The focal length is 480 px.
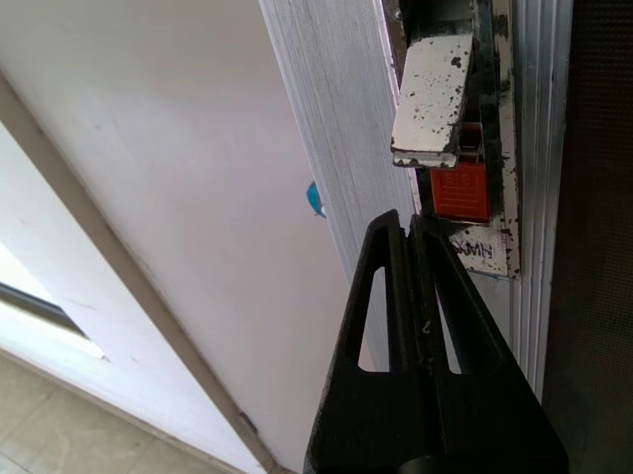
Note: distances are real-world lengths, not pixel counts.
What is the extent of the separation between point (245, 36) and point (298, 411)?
0.79 m

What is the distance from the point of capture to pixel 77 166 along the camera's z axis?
0.78m

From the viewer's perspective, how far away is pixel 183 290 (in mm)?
890

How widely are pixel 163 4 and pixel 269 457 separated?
1.27m

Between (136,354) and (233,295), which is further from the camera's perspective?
(136,354)

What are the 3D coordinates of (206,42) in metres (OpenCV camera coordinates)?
(-0.098, -0.176, 0.447)

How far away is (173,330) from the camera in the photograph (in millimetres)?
1030

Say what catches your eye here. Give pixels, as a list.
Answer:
- red button [459,190]

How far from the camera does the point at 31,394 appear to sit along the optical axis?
214.3 cm

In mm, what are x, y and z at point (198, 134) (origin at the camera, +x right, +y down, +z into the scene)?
(-130, -114, 550)

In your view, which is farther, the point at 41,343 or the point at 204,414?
the point at 41,343

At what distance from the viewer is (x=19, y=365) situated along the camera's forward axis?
2291 mm

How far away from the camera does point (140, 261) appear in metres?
0.90

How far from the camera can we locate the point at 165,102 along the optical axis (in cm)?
54.2

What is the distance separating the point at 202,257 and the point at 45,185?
11.00 inches

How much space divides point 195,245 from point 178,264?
0.10m

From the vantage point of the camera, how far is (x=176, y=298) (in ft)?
3.06
